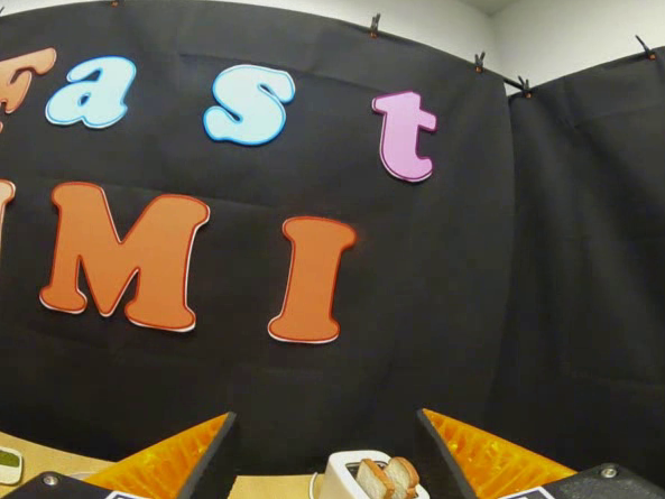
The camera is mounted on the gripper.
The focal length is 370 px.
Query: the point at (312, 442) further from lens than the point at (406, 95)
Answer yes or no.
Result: no
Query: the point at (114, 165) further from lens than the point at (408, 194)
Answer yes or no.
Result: no
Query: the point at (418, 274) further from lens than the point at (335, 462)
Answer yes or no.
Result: yes
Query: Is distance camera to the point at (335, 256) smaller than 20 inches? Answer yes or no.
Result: no
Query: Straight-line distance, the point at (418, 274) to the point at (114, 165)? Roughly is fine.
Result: 30 inches
